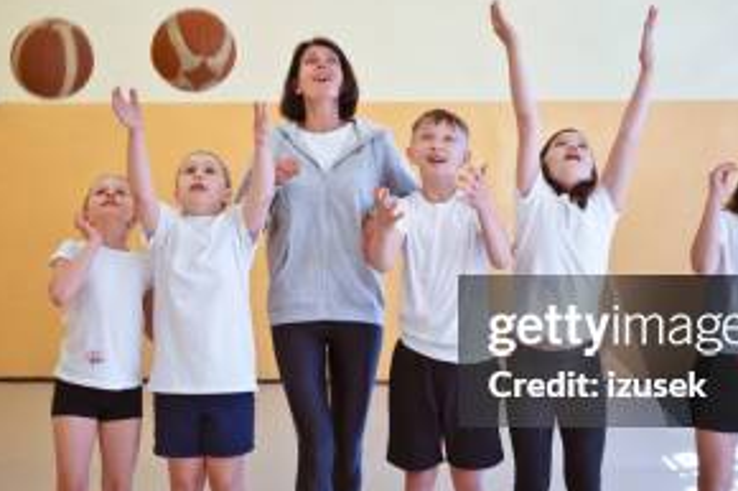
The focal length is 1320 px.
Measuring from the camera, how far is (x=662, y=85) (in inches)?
257

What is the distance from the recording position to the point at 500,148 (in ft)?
21.3

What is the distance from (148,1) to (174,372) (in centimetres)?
349

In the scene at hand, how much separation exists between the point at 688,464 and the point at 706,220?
193 centimetres

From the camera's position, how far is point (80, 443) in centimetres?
327

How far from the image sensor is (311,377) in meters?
3.33

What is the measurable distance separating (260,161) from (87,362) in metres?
0.66

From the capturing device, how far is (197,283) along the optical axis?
3220 mm

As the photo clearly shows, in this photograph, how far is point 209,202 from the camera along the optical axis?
3.32 m

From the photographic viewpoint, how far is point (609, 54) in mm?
6480

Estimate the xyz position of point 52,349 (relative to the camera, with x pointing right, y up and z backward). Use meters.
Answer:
(-1.57, -0.52, -6.53)

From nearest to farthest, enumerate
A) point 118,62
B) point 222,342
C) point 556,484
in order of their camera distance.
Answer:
1. point 222,342
2. point 556,484
3. point 118,62

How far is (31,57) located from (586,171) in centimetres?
155

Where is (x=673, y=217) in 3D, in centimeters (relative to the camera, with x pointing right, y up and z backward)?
(150, 14, -661)

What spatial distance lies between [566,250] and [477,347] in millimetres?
320

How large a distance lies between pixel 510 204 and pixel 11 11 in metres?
2.59

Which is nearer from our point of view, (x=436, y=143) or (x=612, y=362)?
(x=436, y=143)

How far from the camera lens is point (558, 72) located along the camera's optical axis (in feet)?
21.2

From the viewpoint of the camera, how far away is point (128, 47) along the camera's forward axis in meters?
6.34

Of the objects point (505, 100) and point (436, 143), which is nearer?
point (436, 143)

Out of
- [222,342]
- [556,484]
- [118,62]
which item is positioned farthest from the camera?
[118,62]

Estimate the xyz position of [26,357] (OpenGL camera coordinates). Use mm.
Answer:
(-1690, -552, -6508)
